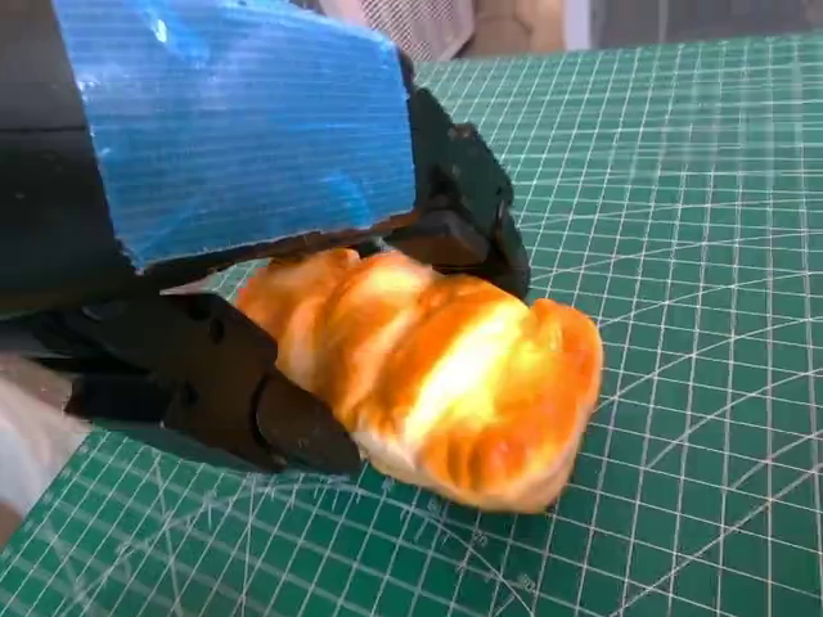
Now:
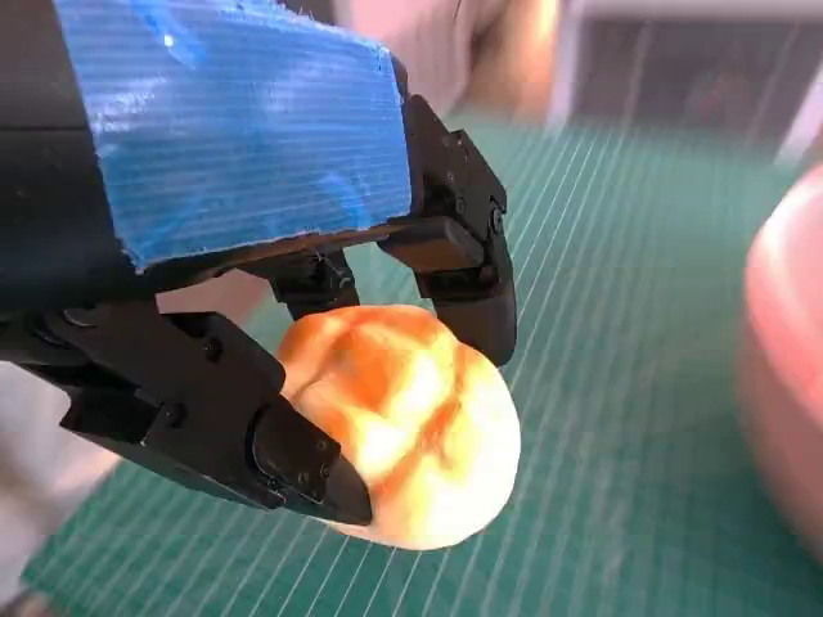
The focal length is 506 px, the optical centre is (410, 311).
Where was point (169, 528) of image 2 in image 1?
out of view
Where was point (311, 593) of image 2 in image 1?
out of view
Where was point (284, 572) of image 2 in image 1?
out of view
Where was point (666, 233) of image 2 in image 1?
[756, 170]
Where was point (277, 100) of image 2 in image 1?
moved
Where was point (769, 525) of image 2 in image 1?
out of view
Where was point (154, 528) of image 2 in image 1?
out of view
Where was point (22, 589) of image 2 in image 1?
out of view
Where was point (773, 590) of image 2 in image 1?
out of view
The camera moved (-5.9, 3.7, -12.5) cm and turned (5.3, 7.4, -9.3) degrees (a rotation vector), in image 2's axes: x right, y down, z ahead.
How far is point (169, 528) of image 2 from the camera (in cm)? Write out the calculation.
Same point in image 1: out of view, so can't triangulate
Depth: about 21.0 cm
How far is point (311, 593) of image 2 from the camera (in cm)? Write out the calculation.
Same point in image 1: out of view, so can't triangulate
Depth: about 18.9 cm
